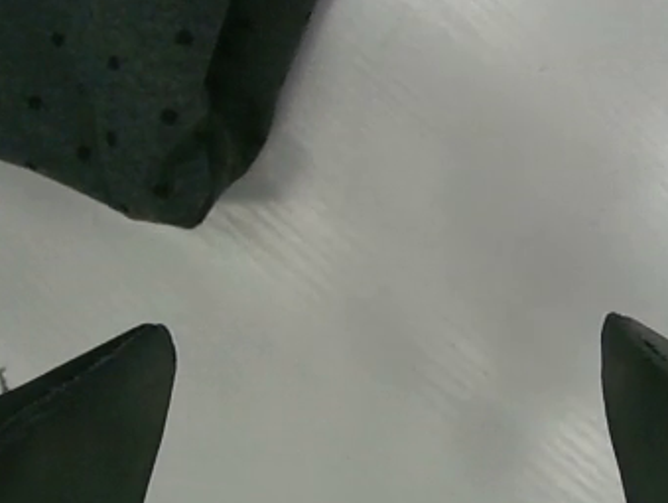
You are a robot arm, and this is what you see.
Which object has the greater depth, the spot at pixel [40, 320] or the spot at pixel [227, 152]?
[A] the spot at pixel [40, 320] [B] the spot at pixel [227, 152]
A
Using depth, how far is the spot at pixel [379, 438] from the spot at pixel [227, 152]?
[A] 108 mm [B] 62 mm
A
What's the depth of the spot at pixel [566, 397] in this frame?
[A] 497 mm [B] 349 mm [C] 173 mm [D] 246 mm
D
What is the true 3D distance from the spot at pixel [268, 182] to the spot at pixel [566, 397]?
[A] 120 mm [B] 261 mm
A
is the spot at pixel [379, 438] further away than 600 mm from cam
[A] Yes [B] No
B
